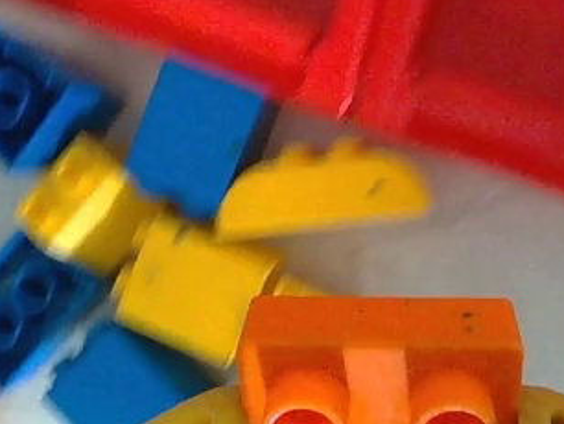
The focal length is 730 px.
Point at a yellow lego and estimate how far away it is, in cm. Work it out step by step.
Pixel: (305, 190)
Edge pixels: (224, 199), (417, 173)
Size in pixels = sqrt((417 - 224)^2 + (199 - 173)^2) = 195 px
Real size: about 5.8 cm
Depth = focal length * real size / size in pixels = 730 * 5.8 / 195 = 21.7 cm
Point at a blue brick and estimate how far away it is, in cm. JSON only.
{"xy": [19, 310], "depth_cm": 23.0}
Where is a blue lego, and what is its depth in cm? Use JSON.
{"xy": [10, 94], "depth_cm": 21.4}
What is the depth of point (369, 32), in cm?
18.7
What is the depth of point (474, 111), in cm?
20.0
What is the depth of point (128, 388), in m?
0.217
